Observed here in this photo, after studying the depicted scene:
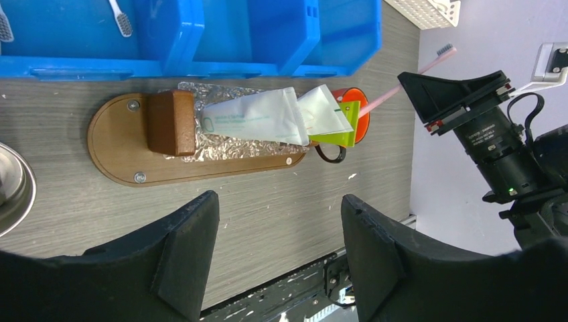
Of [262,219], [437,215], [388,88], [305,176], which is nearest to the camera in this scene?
[262,219]

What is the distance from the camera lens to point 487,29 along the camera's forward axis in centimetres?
66.8

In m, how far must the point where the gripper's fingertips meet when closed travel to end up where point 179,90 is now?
0.16

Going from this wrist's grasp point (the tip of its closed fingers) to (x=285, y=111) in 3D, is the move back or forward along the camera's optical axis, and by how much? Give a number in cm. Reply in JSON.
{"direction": "forward", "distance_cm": 7.5}

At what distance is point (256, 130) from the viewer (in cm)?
24.7

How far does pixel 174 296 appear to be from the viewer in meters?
0.09

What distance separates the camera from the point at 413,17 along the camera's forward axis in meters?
0.69

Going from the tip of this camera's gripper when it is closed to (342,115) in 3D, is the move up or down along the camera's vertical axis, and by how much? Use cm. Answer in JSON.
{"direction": "up", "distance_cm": 5.7}

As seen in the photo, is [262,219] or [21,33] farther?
[262,219]

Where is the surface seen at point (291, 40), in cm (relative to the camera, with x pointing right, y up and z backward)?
(1.0, 15.1, -35.6)

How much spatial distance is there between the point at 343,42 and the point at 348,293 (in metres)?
0.52

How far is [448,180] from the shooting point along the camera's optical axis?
0.76 meters

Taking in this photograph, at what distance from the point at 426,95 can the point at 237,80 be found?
25.8 cm

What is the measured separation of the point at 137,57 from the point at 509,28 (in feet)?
2.51

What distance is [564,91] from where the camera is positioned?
1.926 feet

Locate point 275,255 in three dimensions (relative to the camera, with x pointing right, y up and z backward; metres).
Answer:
(-0.014, -0.158, -0.493)

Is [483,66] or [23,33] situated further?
[483,66]

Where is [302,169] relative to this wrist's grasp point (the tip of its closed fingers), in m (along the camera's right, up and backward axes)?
(0.035, 0.006, -0.365)

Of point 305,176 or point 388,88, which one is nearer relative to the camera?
point 305,176

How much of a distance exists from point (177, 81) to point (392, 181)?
581 millimetres

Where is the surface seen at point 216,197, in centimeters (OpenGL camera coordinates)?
(-3.3, -1.7, -14.0)

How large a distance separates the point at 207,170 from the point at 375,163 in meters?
0.44

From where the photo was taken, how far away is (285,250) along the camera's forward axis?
50.7 centimetres

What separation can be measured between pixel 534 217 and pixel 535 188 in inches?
1.37

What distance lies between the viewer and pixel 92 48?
28.9cm

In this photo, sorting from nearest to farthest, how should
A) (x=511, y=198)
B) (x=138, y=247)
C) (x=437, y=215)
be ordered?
(x=138, y=247) → (x=511, y=198) → (x=437, y=215)

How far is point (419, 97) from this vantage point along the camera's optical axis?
389 mm
